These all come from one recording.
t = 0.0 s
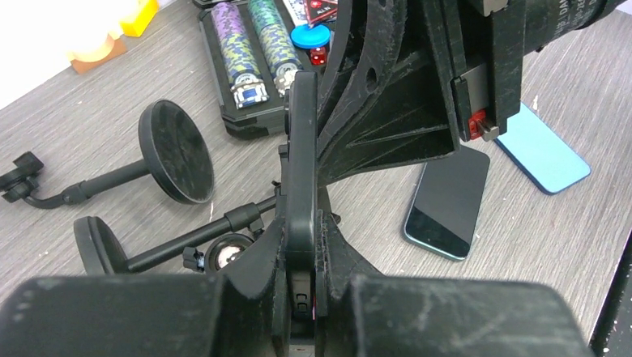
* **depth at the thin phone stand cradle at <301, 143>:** 10 centimetres
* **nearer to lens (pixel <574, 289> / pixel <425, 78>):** Pixel <425, 78>
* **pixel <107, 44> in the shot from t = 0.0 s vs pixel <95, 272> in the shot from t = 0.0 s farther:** Pixel <107, 44> in the shot from t = 0.0 s
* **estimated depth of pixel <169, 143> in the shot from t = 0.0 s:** 34 centimetres
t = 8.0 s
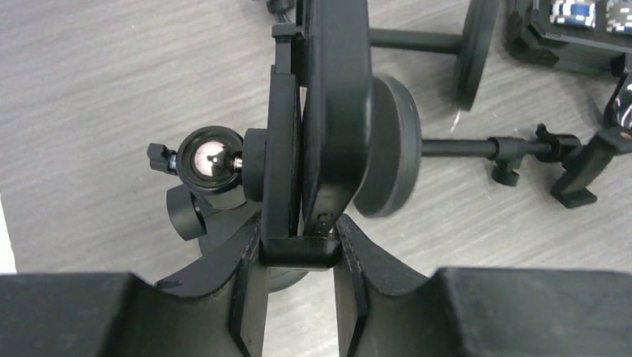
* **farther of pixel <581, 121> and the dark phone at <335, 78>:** Pixel <581, 121>
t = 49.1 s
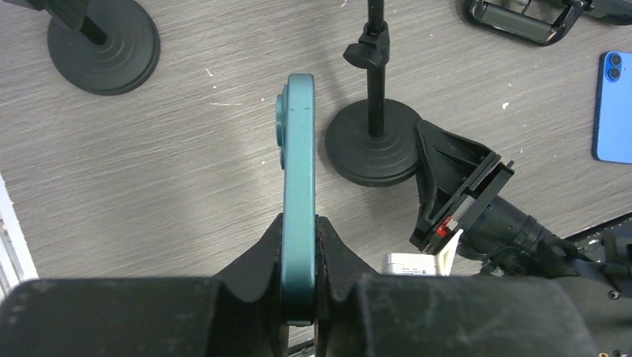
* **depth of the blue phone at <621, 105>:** 47 centimetres
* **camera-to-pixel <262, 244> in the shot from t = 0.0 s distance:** 10 centimetres
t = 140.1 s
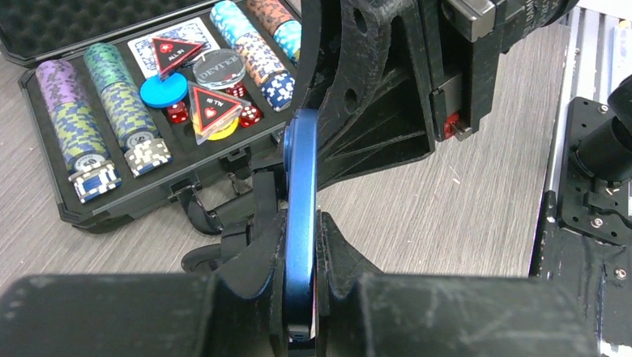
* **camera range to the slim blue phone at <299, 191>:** 10 centimetres
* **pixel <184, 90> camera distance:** 37 centimetres
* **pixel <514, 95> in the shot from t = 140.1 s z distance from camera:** 48 centimetres
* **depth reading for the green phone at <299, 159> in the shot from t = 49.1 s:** 9 centimetres
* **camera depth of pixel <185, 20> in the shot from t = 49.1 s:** 39 centimetres
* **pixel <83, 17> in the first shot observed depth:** 49 centimetres
